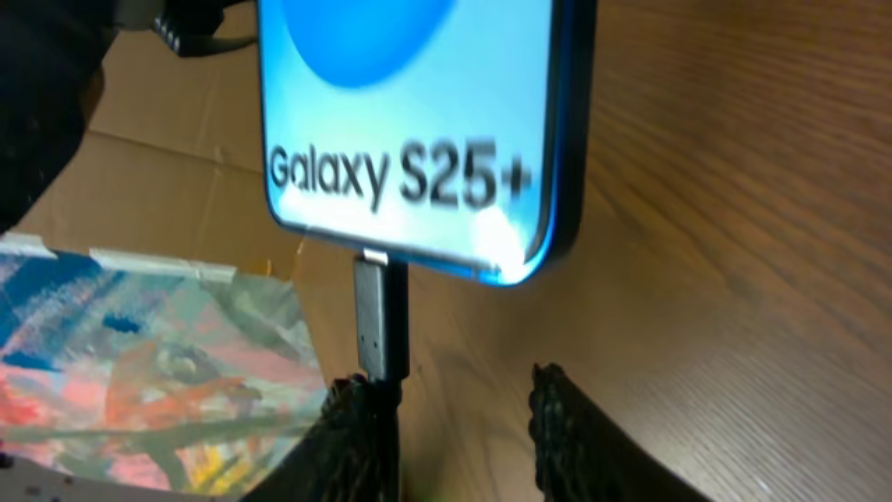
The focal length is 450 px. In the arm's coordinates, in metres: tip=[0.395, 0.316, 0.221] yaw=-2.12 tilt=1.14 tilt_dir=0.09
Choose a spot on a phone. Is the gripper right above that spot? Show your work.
Phone: at (425, 92)
Where the gripper would land: (800, 428)
Error right in the picture ≈ 0.037 m (measured parallel to the ground, though from here the point appears left of the landing spot)
Error up in the picture ≈ 0.040 m
Picture right, in the arm's axes = (cos(yaw), sin(yaw)) = (cos(-2.12), sin(-2.12)) = (-0.522, -0.853)
Picture up, in the arm's axes = (-sin(yaw), cos(yaw)) = (0.853, -0.522)
Move = error right × picture right + error up × picture up = 0.037 × (-0.522, -0.853) + 0.040 × (0.853, -0.522) = (0.015, -0.052) m
Target = tip + move = (0.395, 0.316) + (0.015, -0.052) = (0.410, 0.264) m
Distance to move = √(0.015² + (-0.052)²) = 0.054 m
Lined up (within 0.02 m)? 0.054 ≥ 0.02, so no
